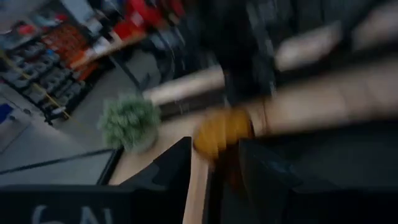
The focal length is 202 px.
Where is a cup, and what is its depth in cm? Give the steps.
Pixel: (224, 131)
Endpoints: (195, 148), (249, 115)
Span in pixels = √((249 - 195)² + (148 - 115)²) = 63 px
Physical span ≈ 9.1 cm
Depth = focal length · physical span / span in pixels = 202 · 9.1 / 63 = 29.2 cm
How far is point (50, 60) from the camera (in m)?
3.622
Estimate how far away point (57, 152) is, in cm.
274.2
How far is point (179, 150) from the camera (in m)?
0.086
